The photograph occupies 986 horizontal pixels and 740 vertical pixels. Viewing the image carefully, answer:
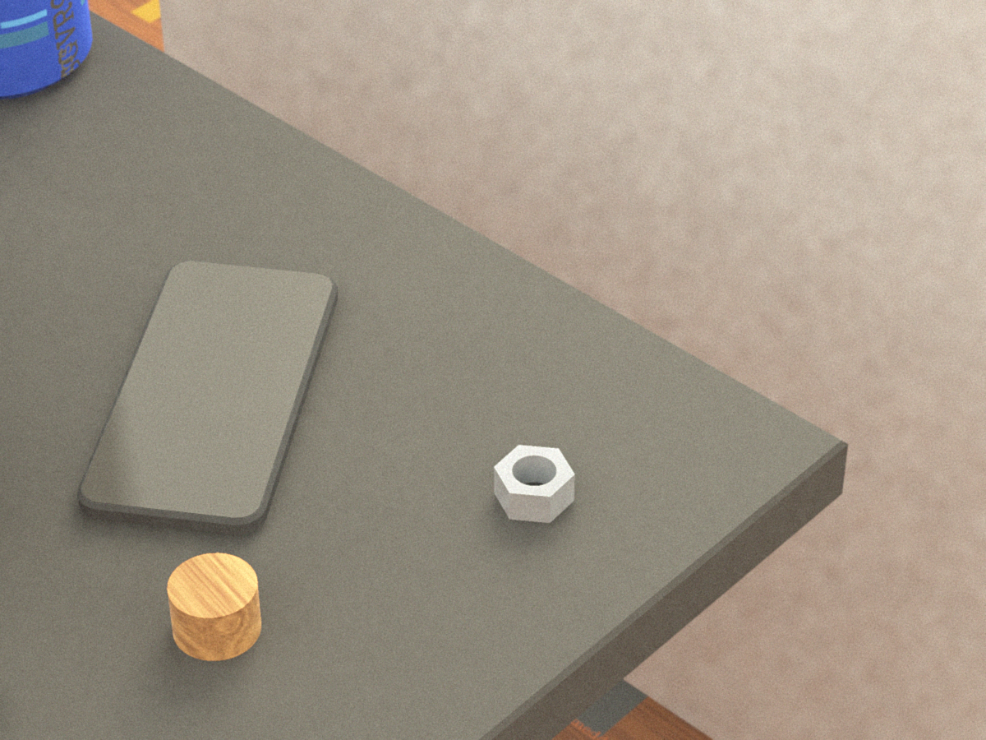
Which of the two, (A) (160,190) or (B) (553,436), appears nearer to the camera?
(B) (553,436)

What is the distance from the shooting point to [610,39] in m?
1.389

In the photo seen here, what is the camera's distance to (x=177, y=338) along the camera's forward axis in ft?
3.258

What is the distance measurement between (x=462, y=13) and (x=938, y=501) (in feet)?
1.276

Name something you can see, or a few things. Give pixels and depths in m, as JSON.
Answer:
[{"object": "nut", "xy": [534, 497], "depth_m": 0.919}]

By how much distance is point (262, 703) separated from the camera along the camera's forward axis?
862 mm

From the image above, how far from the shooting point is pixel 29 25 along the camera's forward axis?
1.103 m

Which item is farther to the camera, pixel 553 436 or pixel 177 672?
pixel 553 436

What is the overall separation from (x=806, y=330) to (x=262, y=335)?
0.479 metres

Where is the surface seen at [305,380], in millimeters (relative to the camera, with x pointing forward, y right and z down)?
(975, -72, 4)

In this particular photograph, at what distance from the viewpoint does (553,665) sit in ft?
2.869

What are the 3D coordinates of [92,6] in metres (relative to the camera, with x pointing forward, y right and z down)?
(2.319, -0.365, -0.331)

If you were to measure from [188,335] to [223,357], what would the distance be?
0.78 inches

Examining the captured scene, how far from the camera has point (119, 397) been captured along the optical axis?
96.7 cm

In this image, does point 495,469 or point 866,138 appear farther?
point 866,138

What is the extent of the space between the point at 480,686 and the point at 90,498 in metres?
0.165

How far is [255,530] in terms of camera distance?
922mm

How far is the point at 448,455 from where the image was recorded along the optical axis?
95.4 centimetres
